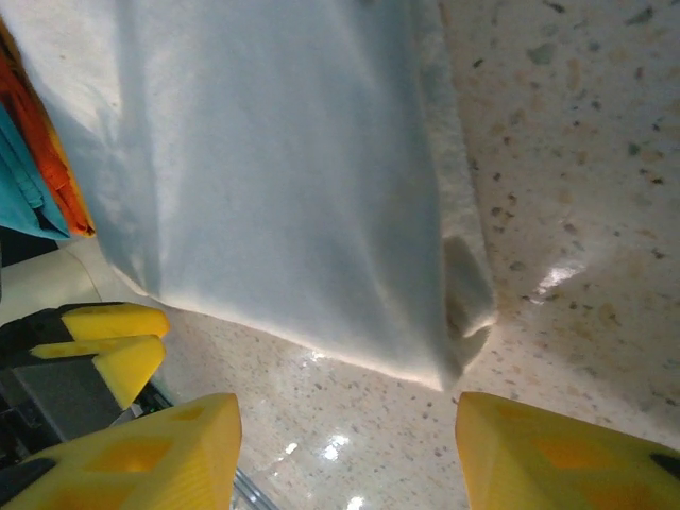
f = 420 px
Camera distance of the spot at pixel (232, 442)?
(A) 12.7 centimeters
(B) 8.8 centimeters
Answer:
B
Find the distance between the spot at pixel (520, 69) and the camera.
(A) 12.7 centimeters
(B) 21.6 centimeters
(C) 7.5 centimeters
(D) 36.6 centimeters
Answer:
C
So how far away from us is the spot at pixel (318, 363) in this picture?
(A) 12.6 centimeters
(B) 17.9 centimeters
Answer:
B
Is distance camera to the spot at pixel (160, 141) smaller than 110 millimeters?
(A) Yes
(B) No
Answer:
B
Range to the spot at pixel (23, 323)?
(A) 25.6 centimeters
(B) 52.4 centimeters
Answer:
A
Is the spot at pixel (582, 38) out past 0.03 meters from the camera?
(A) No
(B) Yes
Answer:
B
